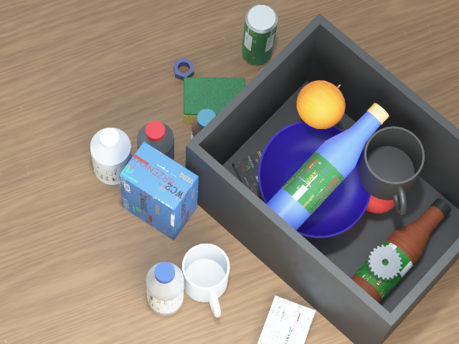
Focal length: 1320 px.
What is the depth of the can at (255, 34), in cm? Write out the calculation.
Physical size ~ 5.1 cm
Edge pixels: (243, 32), (275, 37)
Size in the image = sqrt((275 - 243)**2 + (37 - 32)**2) = 32 px
Depth = focal length * physical size / size in the image = 1320 * 5.1 / 32 = 210.4 cm
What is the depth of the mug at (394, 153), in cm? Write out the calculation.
Physical size ~ 12.0 cm
Edge pixels: (378, 198), (404, 128)
Size in the image = sqrt((404 - 378)**2 + (198 - 128)**2) = 75 px
Depth = focal length * physical size / size in the image = 1320 * 12.0 / 75 = 211.2 cm
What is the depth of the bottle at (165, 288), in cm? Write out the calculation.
Physical size ~ 5.5 cm
Edge pixels: (146, 288), (183, 288)
Size in the image = 183 - 146 = 37 px
Depth = focal length * physical size / size in the image = 1320 * 5.5 / 37 = 196.2 cm
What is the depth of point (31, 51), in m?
2.234
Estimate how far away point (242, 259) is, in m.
2.126
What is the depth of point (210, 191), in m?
2.043
